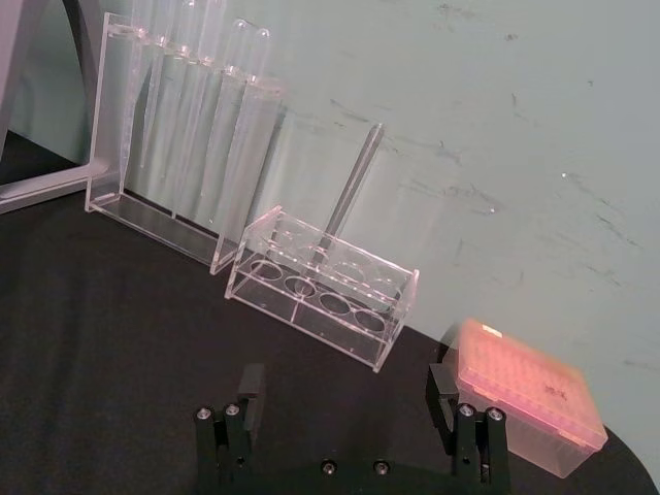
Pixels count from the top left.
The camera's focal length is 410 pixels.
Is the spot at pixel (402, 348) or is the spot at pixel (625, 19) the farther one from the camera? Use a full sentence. For the spot at pixel (402, 348) versus the spot at pixel (625, 19), the deeper object is the spot at pixel (402, 348).
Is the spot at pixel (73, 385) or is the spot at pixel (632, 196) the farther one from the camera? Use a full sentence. For the spot at pixel (73, 385) versus the spot at pixel (632, 196), the deeper object is the spot at pixel (632, 196).
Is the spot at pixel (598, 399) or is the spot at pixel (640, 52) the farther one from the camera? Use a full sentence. For the spot at pixel (598, 399) versus the spot at pixel (640, 52), the deeper object is the spot at pixel (598, 399).
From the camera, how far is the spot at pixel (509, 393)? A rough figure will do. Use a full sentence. In this image, the depth of the spot at pixel (509, 393) is roughly 319 mm.
